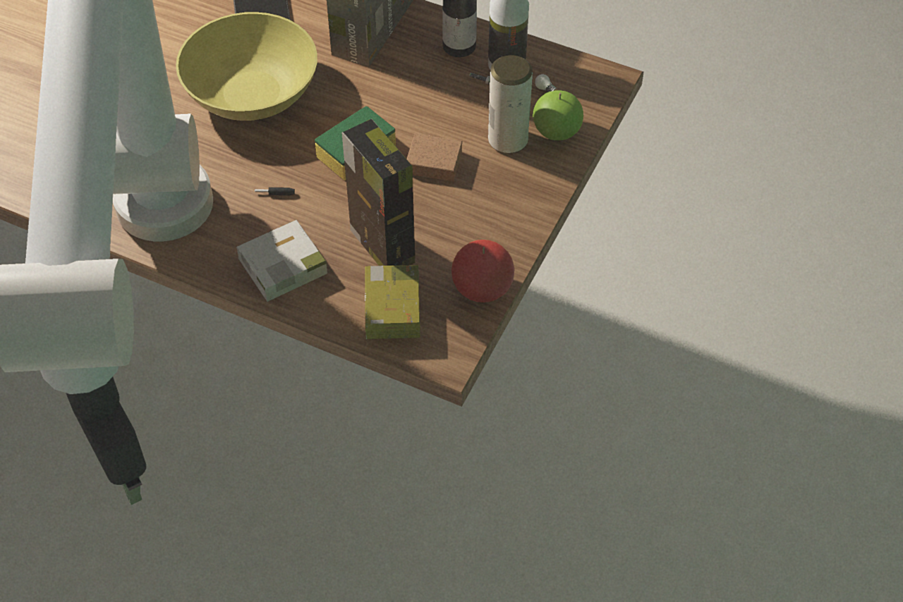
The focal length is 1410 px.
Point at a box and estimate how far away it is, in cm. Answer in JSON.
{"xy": [281, 260], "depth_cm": 172.7}
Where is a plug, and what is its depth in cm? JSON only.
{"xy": [278, 191], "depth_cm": 181.6}
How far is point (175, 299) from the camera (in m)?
2.693
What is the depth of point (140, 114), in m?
1.641
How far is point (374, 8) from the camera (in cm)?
190.9
